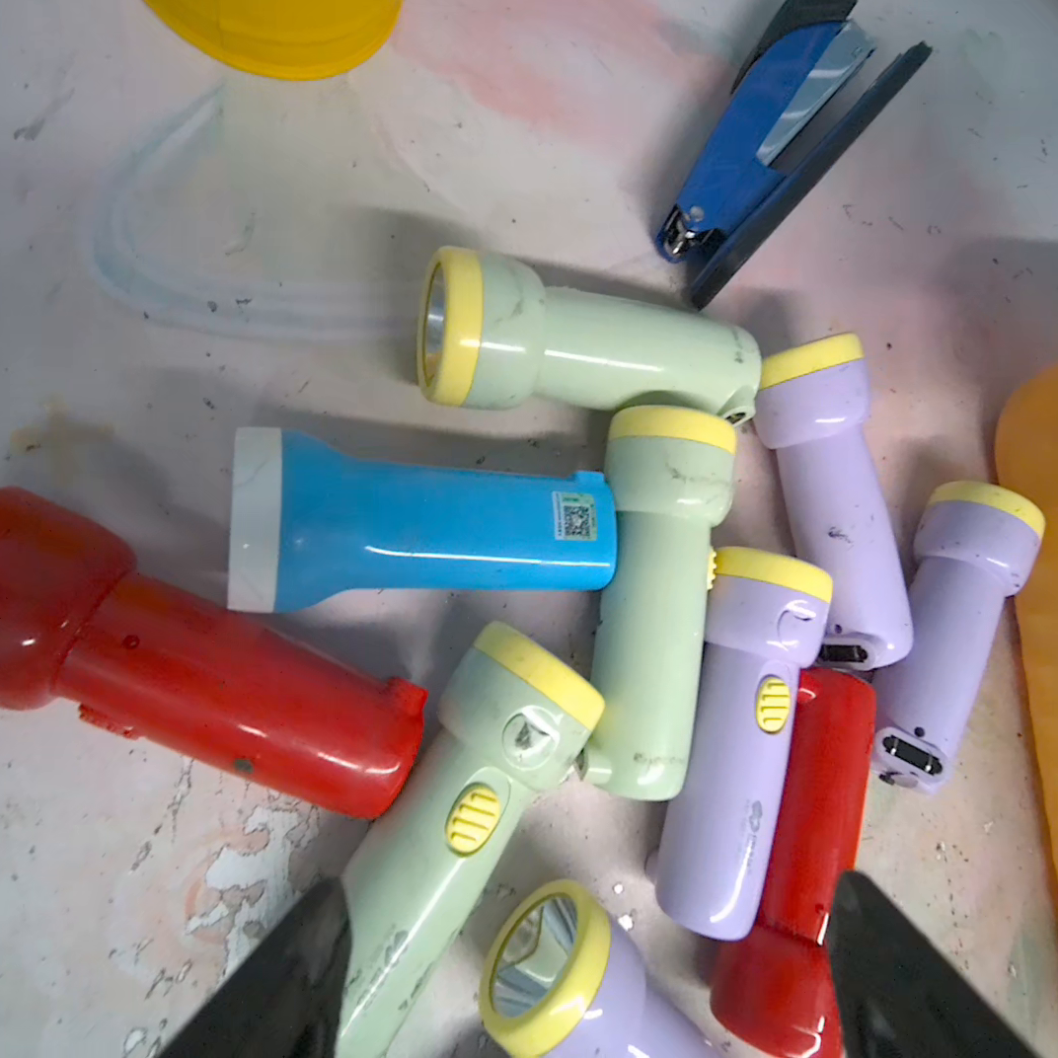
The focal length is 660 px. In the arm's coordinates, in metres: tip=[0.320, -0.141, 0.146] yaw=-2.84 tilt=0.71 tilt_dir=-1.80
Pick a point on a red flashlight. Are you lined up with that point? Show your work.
Red flashlight: at (28, 616)
Where the gripper would land, going straight down: (441, 737)
Offset right in the image ≈ -0.097 m
Offset up in the image ≈ 0.034 m
Image right, in the arm's axes = (cos(yaw), sin(yaw)) = (cos(-2.84), sin(-2.84)) = (-0.955, -0.297)
Image up, in the arm's axes = (-sin(yaw), cos(yaw)) = (0.297, -0.955)
Move = offset right × image right + offset up × image up = -0.097 × (-0.955, -0.297) + 0.034 × (0.297, -0.955) = (0.103, -0.004) m
Goal = tip + move = (0.320, -0.141) + (0.103, -0.004) = (0.423, -0.145) m
Length of the move = √(0.103² + (-0.004)²) = 0.103 m
Lined up (within 0.02 m)? 0.103 ≥ 0.02, so no
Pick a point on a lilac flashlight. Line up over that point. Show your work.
Lilac flashlight: at (771, 595)
Where the gripper would land, going straight down: (441, 737)
Offset right in the image ≈ 0.108 m
Offset up in the image ≈ 0.039 m
Image right, in the arm's axes = (cos(yaw), sin(yaw)) = (cos(-2.84), sin(-2.84)) = (-0.955, -0.297)
Image up, in the arm's axes = (-sin(yaw), cos(yaw)) = (0.297, -0.955)
Move = offset right × image right + offset up × image up = 0.108 × (-0.955, -0.297) + 0.039 × (0.297, -0.955) = (-0.092, -0.069) m
Goal = tip + move = (0.320, -0.141) + (-0.092, -0.069) = (0.228, -0.210) m
Length of the move = √((-0.092)² + (-0.069)²) = 0.115 m
Lined up to begin with (within 0.02 m)? 0.115 ≥ 0.02, so no
